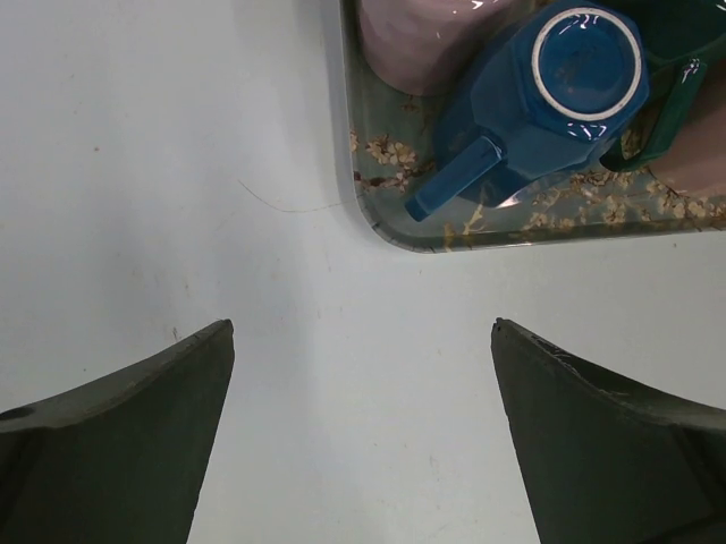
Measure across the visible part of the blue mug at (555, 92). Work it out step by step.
True size ≈ 12.1 cm
Edge pixels: (436, 159), (641, 45)
Apparent size = sqrt((641 - 436)^2 + (159 - 45)^2) = 235 px
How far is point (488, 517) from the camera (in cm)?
29.3
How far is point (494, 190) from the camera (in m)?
0.26
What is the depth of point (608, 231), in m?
0.30
